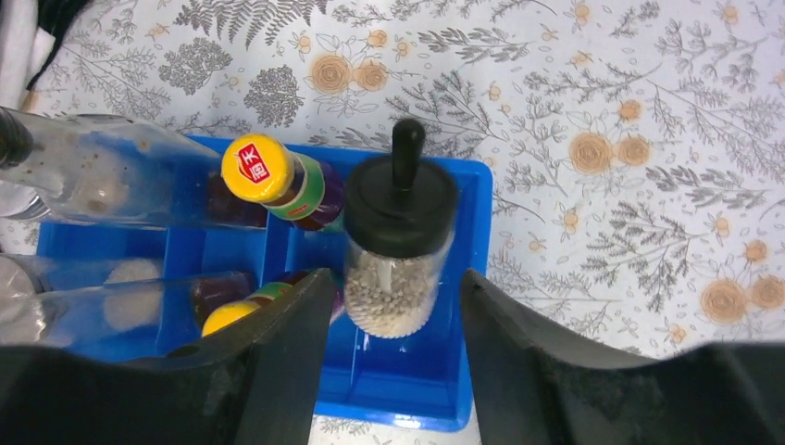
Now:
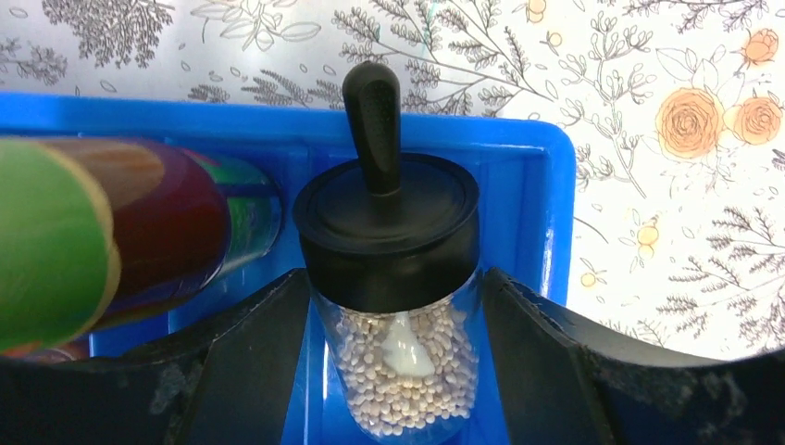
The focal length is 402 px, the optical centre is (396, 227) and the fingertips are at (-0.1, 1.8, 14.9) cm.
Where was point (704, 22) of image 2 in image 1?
[593, 97]
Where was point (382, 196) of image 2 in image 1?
[402, 190]
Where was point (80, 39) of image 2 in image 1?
[259, 114]
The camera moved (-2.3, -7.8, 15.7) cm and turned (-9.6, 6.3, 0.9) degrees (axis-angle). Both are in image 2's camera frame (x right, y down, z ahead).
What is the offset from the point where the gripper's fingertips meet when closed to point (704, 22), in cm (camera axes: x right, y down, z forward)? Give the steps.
Match in image 1: (593, 97)
Lens distortion: small
With the camera's turn undone = (593, 97) rotated by (9.6, -6.3, -0.9) degrees = (550, 23)
Shift in x = 550 − 704 = -154 px
Pixels from centre = 550 − 396 = 154 px
Depth = (focal length × move right − pixels from centre × move ahead) ÷ shift = (402 × (-2.3) − 154 × 15.7) ÷ (-154) = (-924.6 − 2417.8) ÷ (-154) = -3342.4 ÷ (-154) = 21.7 cm
Right of the camera ≈ 16.9 cm
Down from the camera ≈ -11.2 cm
From the fingertips = (right, down, depth) − fingertips = (16.9, -11.2, 21.7) − (-0.1, 1.8, 14.9) = (17.0, -13.0, 6.8) cm
Between the fingers? no
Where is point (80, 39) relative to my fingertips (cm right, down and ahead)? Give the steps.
Match in image 1: (259, 114)
Lens distortion: small
With the camera's turn undone = (259, 114) rotated by (9.6, -6.3, -0.9) degrees = (194, 32)
Shift in x = 194 − 80 = 114 px
Pixels from centre = 194 − 396 = -202 px
Depth = (focal length × move right − pixels from centre × move ahead) ÷ shift = (402 × (-2.3) − (-202) × 15.7) ÷ 114 = (-924.6 − (-3171.4)) ÷ 114 = 2246.8 ÷ 114 = 19.7 cm
Right of the camera ≈ -15.7 cm
Down from the camera ≈ -9.3 cm
From the fingertips = (right, down, depth) − fingertips = (-15.7, -9.3, 19.7) − (-0.1, 1.8, 14.9) = (-15.6, -11.1, 4.8) cm
Between the fingers? no
